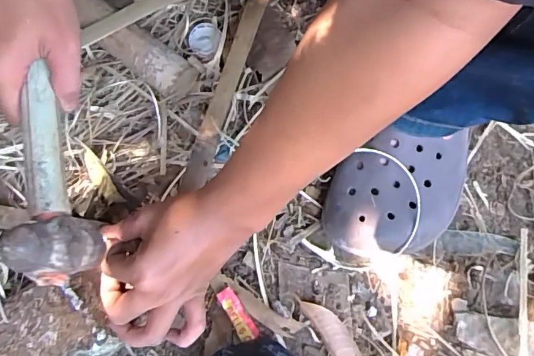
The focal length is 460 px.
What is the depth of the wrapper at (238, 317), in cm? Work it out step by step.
Edge pixels: (221, 290), (252, 339)
Physical size ≈ 5.3 cm
Size in pixels = √((252 − 221)² + (339 − 290)²) = 58 px
Distance = focal length × physical size ÷ size in pixels = 460 × 5.3 ÷ 58 = 42.0 cm
